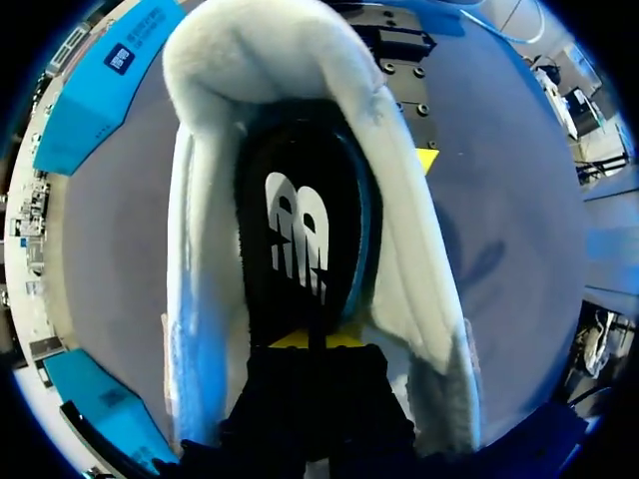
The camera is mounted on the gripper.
Query: Which is the far one, the point at (466, 163) or the point at (430, 125)? Format: JSON
Result: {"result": "point at (466, 163)"}
Query: Which would the camera see as farther away: the point at (151, 251) or the point at (480, 256)? Format: JSON
Result: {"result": "point at (151, 251)"}
Query: Give me the depth of the point at (450, 239). (in m) Format: JSON
Result: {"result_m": 0.126}
Query: Is the point at (491, 267) out past 0.07 m from the camera? Format: JSON
Result: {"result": true}
Query: Distance of the point at (468, 225) from the lens in m? Format: JSON
Result: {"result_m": 0.124}
Query: I'd like to know the distance between the point at (430, 125) and the point at (468, 225). (in m) Format: JSON
Result: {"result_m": 0.089}
